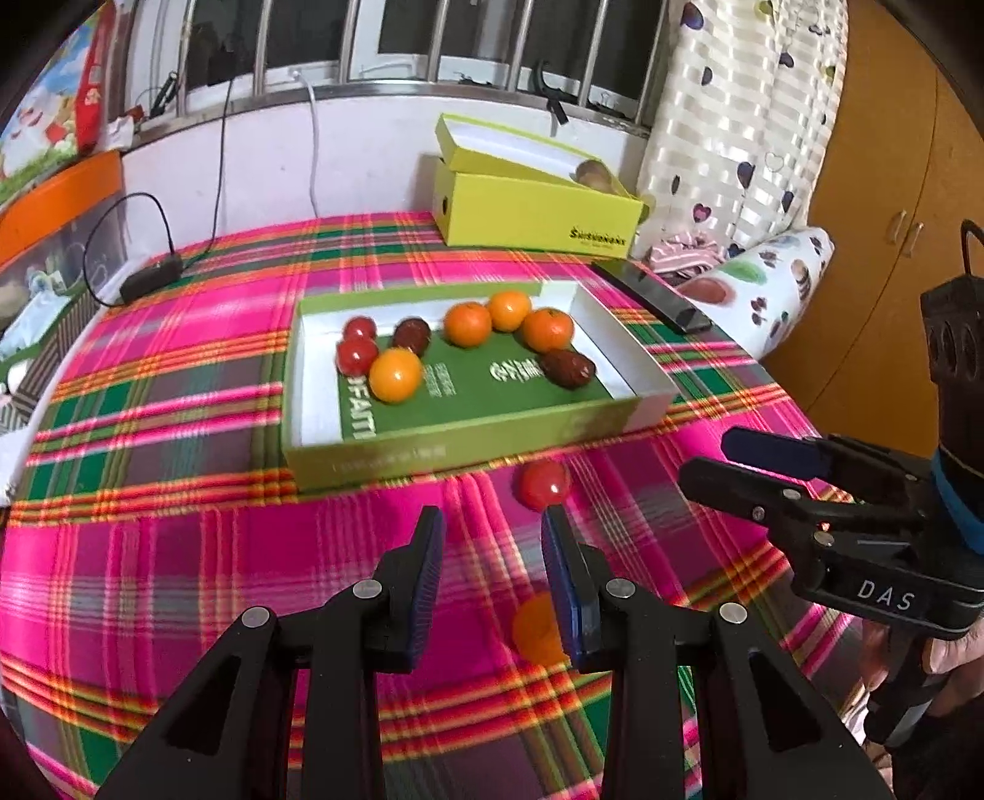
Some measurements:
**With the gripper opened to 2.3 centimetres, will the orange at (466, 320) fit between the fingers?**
No

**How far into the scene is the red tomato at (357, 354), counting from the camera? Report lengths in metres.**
0.236

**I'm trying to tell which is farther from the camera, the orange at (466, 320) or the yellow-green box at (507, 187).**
yellow-green box

